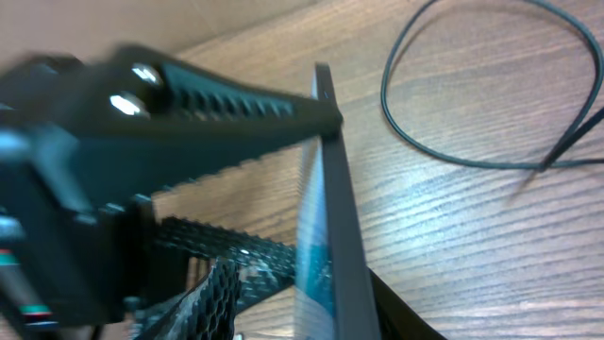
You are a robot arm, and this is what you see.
What is the depth value of the surface at (49, 257)?
7.5 cm

whats closer to the camera the surface at (159, 89) or the surface at (428, 17)
the surface at (159, 89)

How far does the surface at (314, 118) lie from the point of view of this shot?
9.7 cm

Need the camera-distance difference: the surface at (332, 19) minus the surface at (529, 43).
8.4 cm

What's the distance from my viewpoint to the surface at (514, 292)?
23.7 cm

Let me check the distance from the surface at (332, 19) to the surface at (514, 292).
34.1 cm

Tell me the distance between the surface at (529, 43) and the surface at (428, 17).
10.3 cm

